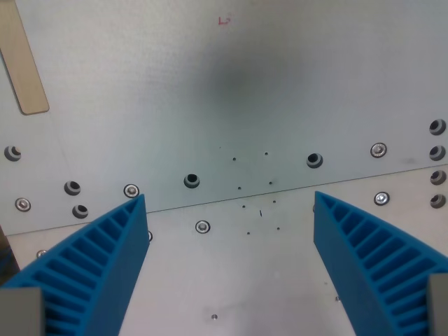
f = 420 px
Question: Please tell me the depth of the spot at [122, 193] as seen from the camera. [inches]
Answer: approx. 18.6 in

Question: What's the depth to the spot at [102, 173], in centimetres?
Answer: approx. 46.4 cm

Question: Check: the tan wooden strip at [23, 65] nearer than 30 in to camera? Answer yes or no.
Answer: yes

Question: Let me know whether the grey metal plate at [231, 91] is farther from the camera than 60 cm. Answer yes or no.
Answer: no

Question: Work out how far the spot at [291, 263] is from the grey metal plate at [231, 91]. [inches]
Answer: approx. 8.3 in

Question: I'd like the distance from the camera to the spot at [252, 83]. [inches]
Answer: approx. 16.9 in

